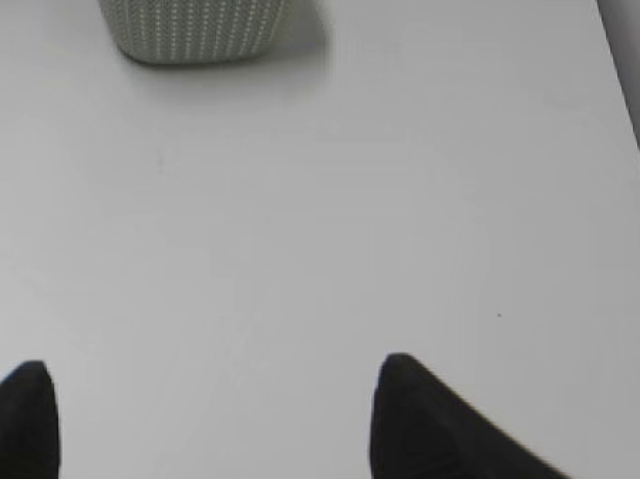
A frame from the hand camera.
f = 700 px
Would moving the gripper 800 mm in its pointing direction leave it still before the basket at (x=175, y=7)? no
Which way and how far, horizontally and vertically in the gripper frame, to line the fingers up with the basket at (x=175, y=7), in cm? 2.1 to the left and 3.9 up
